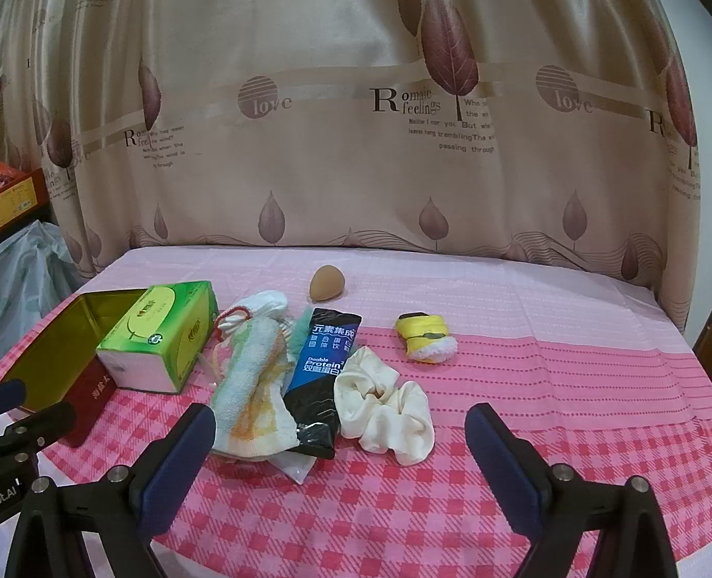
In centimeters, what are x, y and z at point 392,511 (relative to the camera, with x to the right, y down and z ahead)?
(2.7, 15.3, 18.0)

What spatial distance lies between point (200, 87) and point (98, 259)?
19.09 inches

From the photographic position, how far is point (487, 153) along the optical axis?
1.256 ft

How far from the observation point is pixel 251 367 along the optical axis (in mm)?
215

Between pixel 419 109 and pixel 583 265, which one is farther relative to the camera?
pixel 583 265

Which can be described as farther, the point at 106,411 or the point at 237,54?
the point at 237,54

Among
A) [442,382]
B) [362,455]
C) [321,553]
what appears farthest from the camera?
[442,382]

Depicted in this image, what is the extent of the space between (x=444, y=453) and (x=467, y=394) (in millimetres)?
70

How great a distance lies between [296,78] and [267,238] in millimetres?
292

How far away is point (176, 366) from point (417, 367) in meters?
0.242

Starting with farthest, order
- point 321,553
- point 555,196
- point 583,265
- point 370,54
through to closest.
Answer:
point 583,265
point 555,196
point 370,54
point 321,553

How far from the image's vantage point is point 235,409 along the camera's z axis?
0.187 m

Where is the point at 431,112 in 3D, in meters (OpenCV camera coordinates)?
(0.104, -0.242, 0.377)

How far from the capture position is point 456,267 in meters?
0.494

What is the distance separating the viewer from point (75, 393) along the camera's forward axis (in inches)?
8.26

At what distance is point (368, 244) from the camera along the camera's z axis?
54.6 centimetres

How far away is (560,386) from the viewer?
0.893 ft

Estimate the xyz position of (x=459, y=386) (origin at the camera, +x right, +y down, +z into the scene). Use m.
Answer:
(0.101, 0.092, 0.286)

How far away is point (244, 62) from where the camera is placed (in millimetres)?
416

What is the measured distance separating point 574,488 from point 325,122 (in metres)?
0.524

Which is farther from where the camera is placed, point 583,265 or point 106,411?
point 583,265

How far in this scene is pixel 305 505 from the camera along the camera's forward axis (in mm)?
184

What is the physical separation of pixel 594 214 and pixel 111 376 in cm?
74.6
